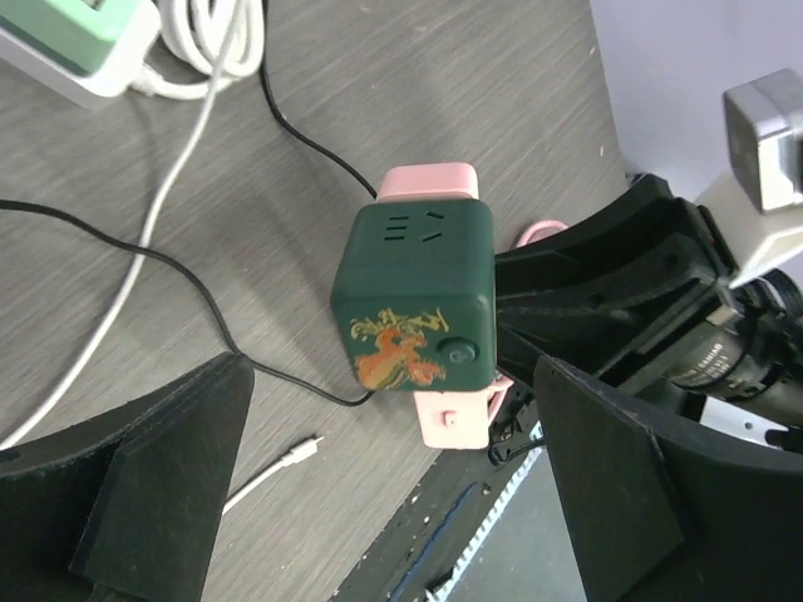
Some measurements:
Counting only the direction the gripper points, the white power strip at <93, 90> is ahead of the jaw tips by 113 mm.
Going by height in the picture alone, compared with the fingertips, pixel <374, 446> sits lower.
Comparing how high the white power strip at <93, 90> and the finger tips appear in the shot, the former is higher.
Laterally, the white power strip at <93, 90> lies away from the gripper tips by 121 mm left.
